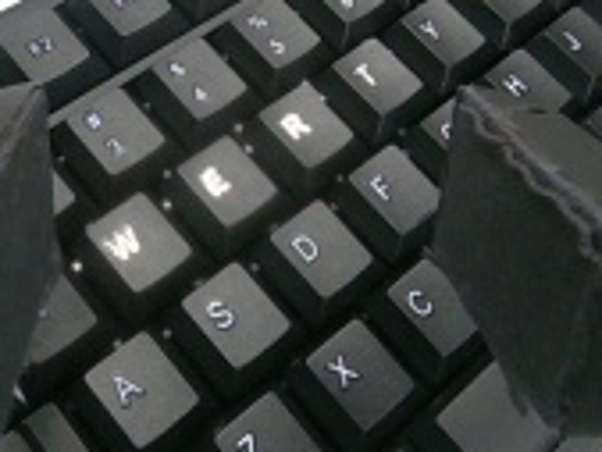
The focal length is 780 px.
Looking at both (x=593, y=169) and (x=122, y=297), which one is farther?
(x=122, y=297)

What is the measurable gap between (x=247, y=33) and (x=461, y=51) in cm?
4.2

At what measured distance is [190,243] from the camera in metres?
0.126

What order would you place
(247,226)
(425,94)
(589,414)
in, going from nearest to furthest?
(589,414), (247,226), (425,94)

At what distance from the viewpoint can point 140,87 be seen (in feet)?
0.455

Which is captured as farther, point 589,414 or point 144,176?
point 144,176

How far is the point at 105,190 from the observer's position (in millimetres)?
127

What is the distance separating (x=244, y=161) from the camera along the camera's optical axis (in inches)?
5.25

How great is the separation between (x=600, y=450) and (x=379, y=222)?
0.172 ft

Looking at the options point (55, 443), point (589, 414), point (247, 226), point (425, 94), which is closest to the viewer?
point (589, 414)

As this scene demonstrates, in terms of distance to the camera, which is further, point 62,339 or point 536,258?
point 62,339

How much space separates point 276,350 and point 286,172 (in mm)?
32

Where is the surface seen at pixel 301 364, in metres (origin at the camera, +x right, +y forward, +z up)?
(0.000, 0.122, -0.022)

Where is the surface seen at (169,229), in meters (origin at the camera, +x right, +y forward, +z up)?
(-0.022, 0.125, -0.001)

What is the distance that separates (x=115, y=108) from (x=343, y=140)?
0.041m

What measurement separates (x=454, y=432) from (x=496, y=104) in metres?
0.055

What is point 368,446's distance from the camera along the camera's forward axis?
0.122 meters

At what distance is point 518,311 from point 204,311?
0.169 ft

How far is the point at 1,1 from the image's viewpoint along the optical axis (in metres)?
0.161

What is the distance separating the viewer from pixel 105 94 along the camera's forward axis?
0.445ft

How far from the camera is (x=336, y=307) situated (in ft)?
0.424

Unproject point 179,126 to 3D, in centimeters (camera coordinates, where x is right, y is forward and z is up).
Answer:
(-2.2, 13.6, 1.8)

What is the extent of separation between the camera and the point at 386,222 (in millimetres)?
135
